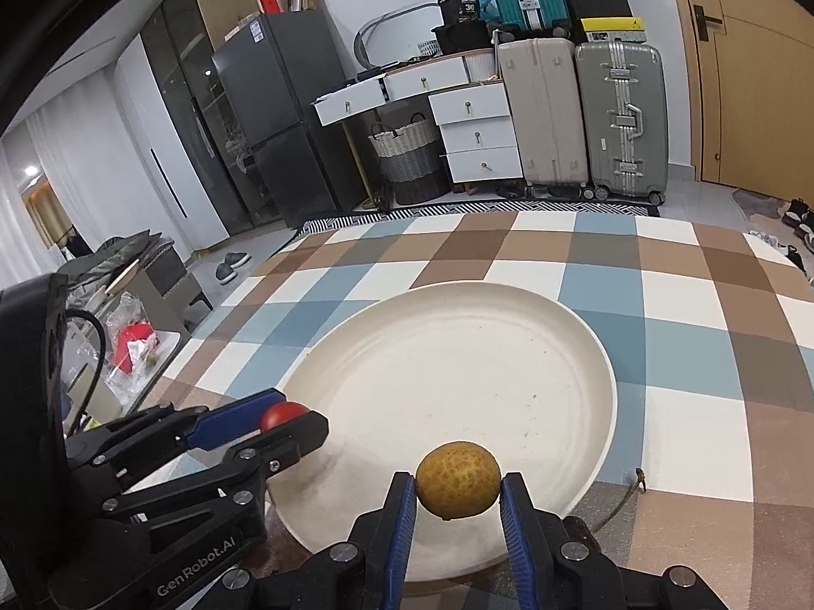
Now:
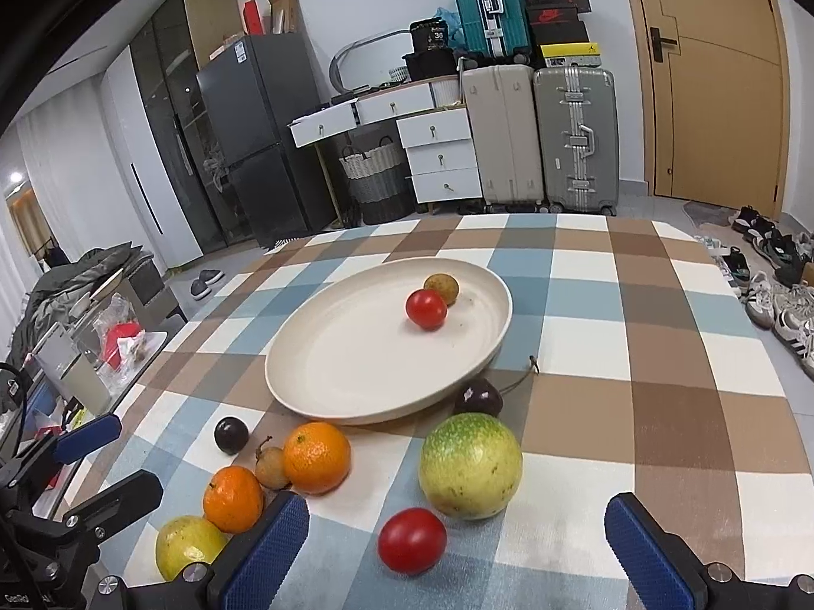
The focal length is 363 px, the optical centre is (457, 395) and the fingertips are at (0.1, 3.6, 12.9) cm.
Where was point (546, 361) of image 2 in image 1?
[654, 469]
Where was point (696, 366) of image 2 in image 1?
out of view
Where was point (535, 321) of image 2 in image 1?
[634, 395]
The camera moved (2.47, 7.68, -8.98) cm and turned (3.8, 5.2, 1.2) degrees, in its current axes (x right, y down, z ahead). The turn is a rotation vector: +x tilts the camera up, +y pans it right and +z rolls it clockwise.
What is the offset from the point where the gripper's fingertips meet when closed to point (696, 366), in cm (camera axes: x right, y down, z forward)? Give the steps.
Match in image 1: out of view, so can't triangulate
Depth by eye ≈ 24.5 cm
Right of the camera ≈ 19.2 cm
Down from the camera ≈ -2.4 cm
Offset = (right, down, depth) - fingertips = (19.2, -2.4, 24.5) - (0.1, 3.6, 12.9) = (19.1, -6.0, 11.6) cm
Would the fingertips close on that exact spot? no
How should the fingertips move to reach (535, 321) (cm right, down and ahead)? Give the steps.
Match in image 1: (634, 395)
Lens distortion: small
Without the rotation = (634, 395) rotated by (-3.8, -5.2, -1.2) degrees = (595, 415)
Parallax in y = 415 - 321 = 94 px
Pixels from centre = 415 - 395 = 20 px
Depth = (focal length * move down - pixels from centre * move ahead) / parallax = (363 * 7.68 - 20 * (-8.98)) / 94 = (2787.84 - (-179.6)) / 94 = 2967.44 / 94 = 31.6 cm
Right of the camera ≈ 7.0 cm
Down from the camera ≈ -6.7 cm
Offset = (right, down, depth) - fingertips = (7.0, -6.7, 31.6) - (0.1, 3.6, 12.9) = (6.9, -10.3, 18.7) cm
Would the fingertips close on that exact spot? no
